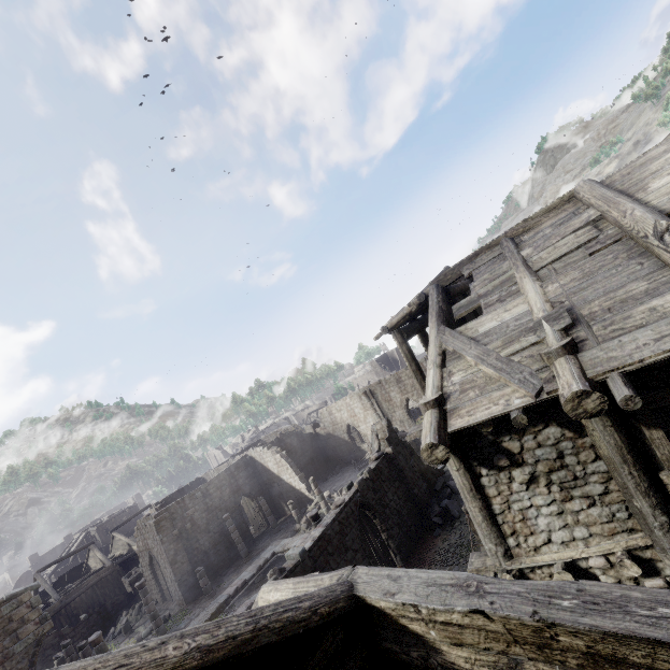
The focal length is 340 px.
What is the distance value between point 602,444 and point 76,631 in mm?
40046

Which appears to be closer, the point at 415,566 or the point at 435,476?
the point at 415,566

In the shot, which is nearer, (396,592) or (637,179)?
(396,592)

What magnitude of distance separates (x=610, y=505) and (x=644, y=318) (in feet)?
10.2

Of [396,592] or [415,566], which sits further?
[415,566]

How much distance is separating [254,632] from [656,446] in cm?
627

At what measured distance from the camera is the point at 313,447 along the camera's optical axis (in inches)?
1619

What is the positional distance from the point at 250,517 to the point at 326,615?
34272 mm

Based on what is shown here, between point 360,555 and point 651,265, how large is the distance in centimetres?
1392

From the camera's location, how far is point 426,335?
14.4 m

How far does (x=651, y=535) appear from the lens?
539 cm

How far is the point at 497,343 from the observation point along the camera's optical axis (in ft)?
23.4

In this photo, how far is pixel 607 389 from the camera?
5654mm

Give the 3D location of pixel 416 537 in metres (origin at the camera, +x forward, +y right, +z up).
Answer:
(17.05, 4.06, -10.08)

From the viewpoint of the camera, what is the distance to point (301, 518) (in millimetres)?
28089

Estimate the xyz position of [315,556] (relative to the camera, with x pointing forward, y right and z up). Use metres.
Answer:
(12.58, -0.71, -8.15)

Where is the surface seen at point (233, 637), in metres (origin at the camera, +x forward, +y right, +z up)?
(3.04, -0.90, -2.69)

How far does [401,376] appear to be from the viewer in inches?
1354

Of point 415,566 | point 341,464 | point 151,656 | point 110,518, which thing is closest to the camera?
point 151,656

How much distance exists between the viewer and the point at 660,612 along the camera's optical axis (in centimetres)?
214

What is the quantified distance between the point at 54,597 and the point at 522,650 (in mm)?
46708

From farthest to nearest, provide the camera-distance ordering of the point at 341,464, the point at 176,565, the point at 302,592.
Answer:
the point at 341,464 > the point at 176,565 > the point at 302,592

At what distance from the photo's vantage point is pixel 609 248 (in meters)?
6.82
